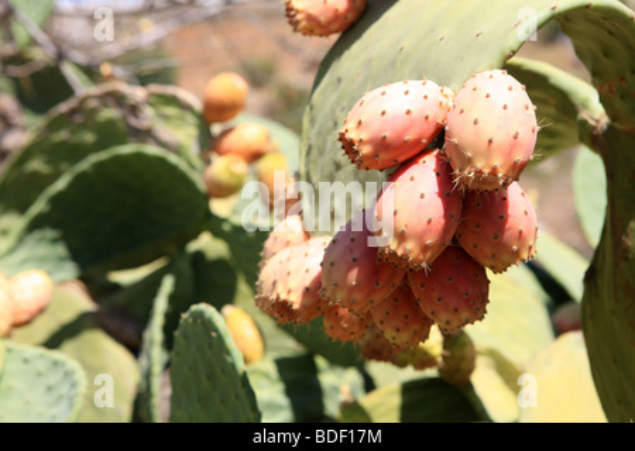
Side to side, the width of the pink prickly pear fruit seen at <490, 131> is about 5.3 centimetres.
The pink prickly pear fruit seen at <490, 131> appears at a camera distance of 72.4 centimetres.
